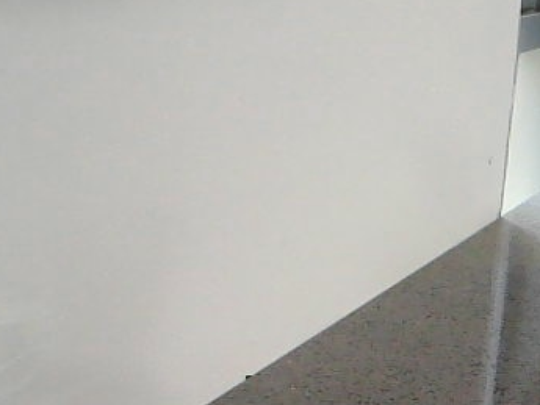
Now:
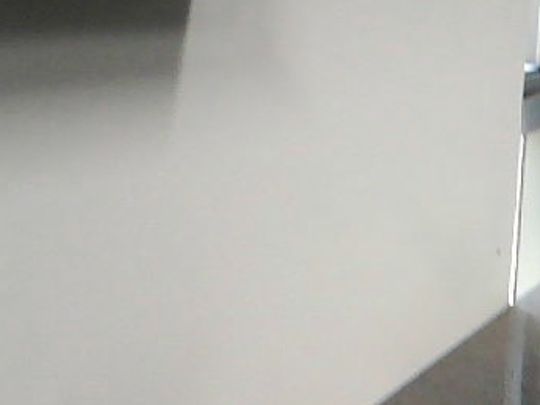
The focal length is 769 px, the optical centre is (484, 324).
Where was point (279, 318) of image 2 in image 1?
[250, 199]
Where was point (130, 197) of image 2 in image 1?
[76, 34]
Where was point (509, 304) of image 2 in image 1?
[497, 215]
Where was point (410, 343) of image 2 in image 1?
[393, 246]
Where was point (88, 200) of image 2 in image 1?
[26, 31]
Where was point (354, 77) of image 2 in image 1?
out of view
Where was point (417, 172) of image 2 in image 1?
[403, 54]
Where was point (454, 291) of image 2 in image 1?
[440, 195]
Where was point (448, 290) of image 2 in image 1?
[434, 192]
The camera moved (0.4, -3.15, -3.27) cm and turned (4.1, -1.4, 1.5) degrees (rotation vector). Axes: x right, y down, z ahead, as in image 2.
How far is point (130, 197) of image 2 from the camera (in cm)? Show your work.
In image 1: (76, 34)
Lens distortion: too large to triangulate
Estimated depth ≈ 35.9 cm
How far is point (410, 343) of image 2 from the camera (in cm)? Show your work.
In image 1: (393, 246)
Lens distortion: small
Corrected for the turn = (393, 246) rotated by (-4.1, 1.4, -1.5) degrees = (411, 304)
Disparity in y = 304 − 343 = -39 px
Pixels from centre = 304 − 324 = -20 px
Depth = (focal length × move down − pixels from centre × move ahead) ÷ disparity = (769 × (-3.15) − (-20) × (-3.27)) ÷ (-39) = (-2422.35 − 65.4) ÷ (-39) = -2487.75 ÷ (-39) = 63.8 cm
